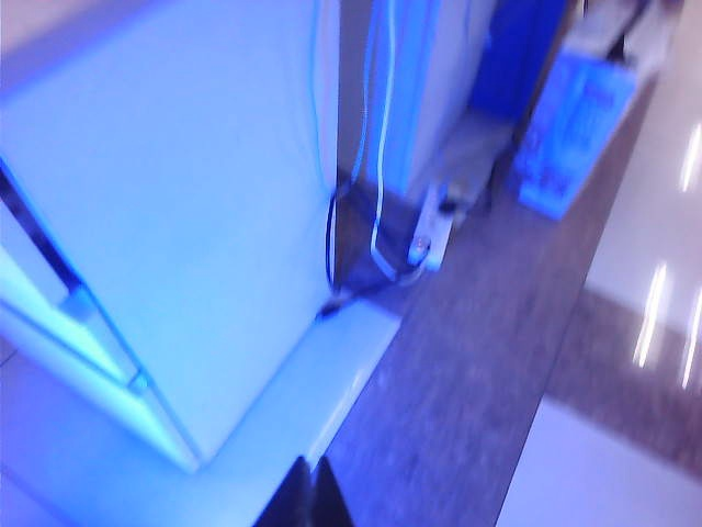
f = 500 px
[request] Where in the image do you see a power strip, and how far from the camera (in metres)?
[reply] (428, 235), 1.17 m
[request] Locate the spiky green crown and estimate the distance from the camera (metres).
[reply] I can't answer that: there isn't a spiky green crown in the photo.
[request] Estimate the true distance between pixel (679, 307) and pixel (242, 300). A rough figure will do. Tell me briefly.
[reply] The distance of pixel (679, 307) from pixel (242, 300) is about 0.99 m.
